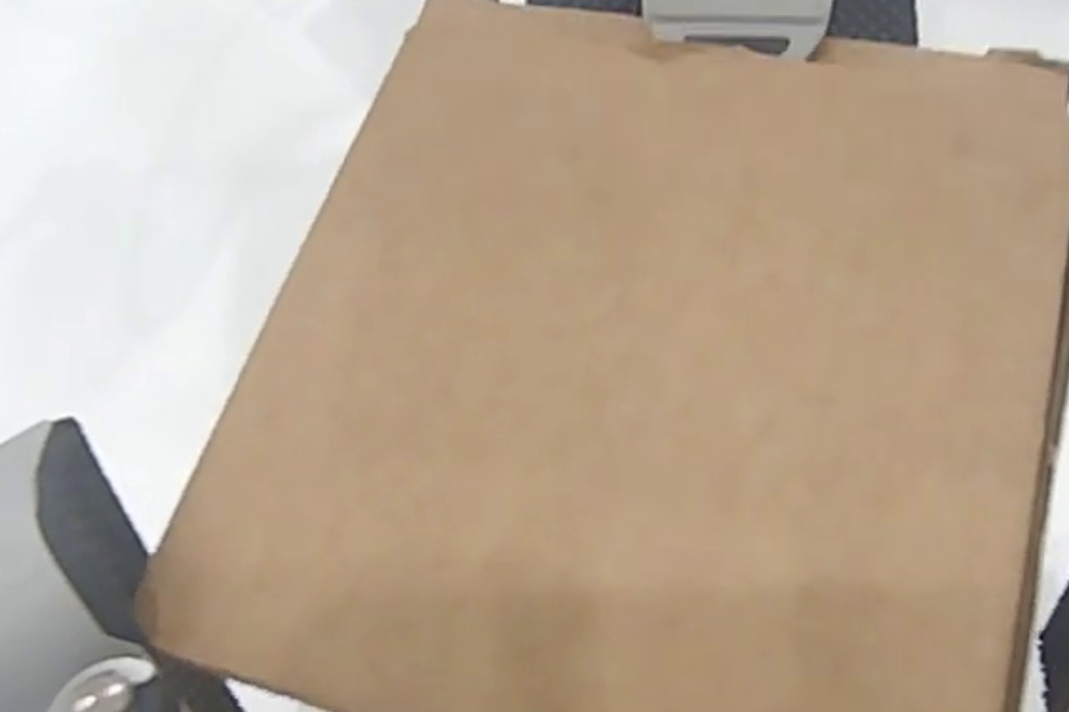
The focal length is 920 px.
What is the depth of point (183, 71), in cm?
23.6
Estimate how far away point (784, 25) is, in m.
0.109
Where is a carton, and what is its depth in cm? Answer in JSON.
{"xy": [636, 415], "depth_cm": 9.8}
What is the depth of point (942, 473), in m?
0.095
